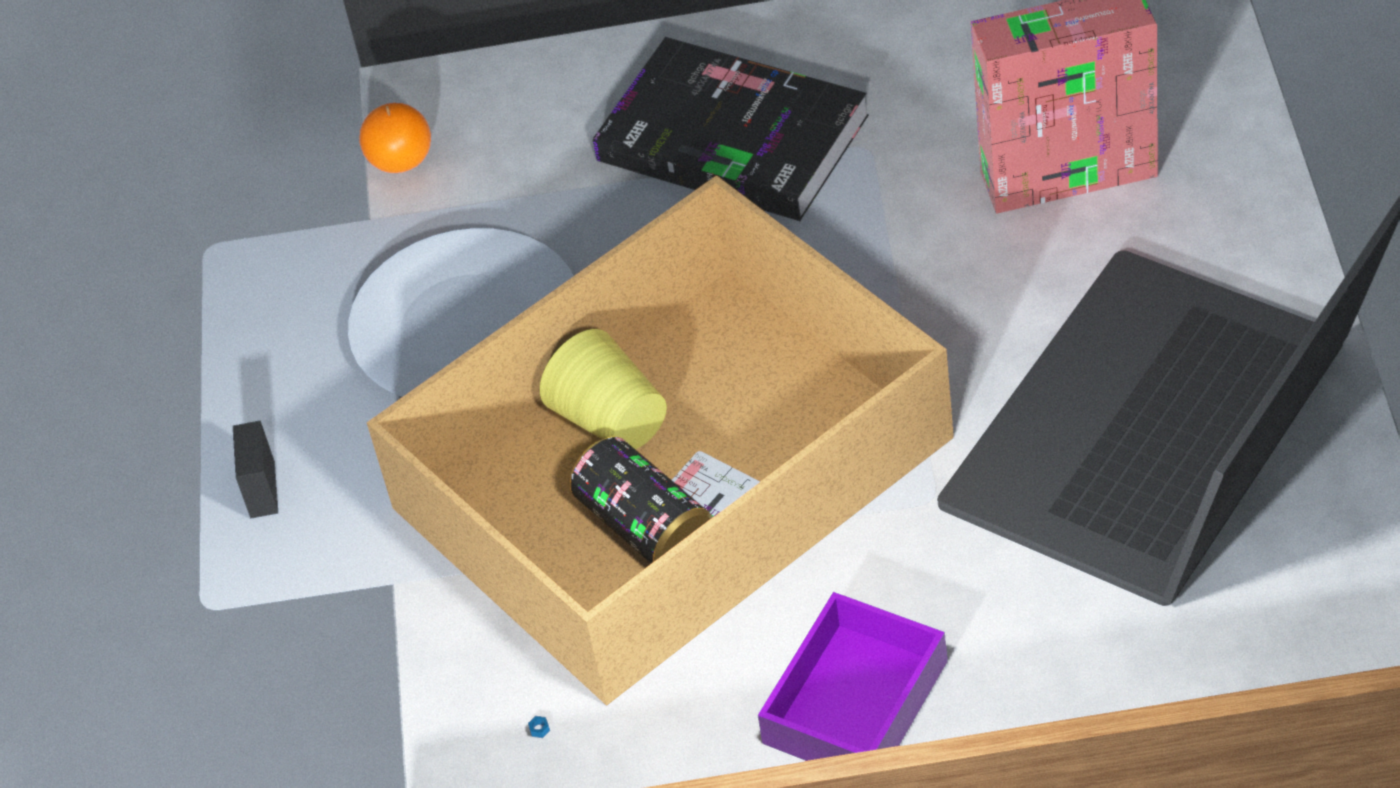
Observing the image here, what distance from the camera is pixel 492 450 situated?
2.822 meters

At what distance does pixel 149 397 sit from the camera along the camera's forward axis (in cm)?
413.3

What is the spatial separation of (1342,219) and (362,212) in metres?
1.313

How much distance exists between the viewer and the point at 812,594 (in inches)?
105.64

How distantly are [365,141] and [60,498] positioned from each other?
3.882 ft

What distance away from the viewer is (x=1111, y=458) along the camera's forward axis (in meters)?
2.724

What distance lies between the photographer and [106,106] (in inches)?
177.31

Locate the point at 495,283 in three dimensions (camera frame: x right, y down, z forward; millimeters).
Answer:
(-191, -103, 2952)

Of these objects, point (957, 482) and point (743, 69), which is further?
point (743, 69)

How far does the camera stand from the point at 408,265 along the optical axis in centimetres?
296.7

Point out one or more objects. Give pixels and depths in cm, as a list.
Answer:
- box (255,469): 276.4 cm
- can (635,498): 268.6 cm

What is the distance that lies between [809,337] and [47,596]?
56.72 inches

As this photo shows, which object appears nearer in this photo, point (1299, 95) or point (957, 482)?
point (957, 482)

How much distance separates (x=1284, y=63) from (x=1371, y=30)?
13.4 cm

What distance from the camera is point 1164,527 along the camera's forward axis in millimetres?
2671

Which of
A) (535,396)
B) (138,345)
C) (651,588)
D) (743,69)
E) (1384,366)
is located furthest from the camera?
(138,345)

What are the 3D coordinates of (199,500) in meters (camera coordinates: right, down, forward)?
(-0.636, 0.135, 4.010)

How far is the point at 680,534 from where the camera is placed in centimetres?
267.3
